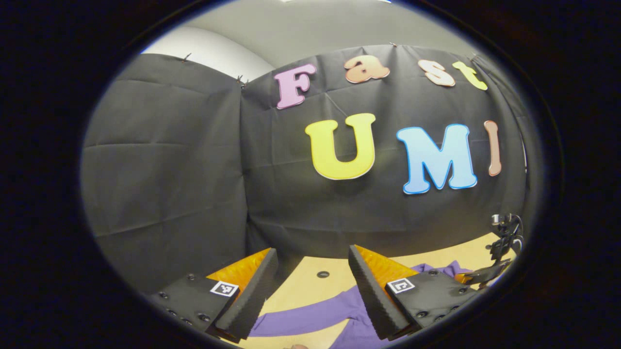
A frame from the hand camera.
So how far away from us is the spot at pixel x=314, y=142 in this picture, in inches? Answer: 33.0 in
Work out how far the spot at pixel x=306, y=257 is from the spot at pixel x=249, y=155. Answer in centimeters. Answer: 86.5 cm
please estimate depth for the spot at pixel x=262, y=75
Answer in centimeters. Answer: 104.9 cm
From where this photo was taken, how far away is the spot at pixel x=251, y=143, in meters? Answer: 1.050 m
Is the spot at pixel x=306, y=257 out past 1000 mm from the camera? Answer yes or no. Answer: No
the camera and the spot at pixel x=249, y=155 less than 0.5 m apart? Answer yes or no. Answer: No
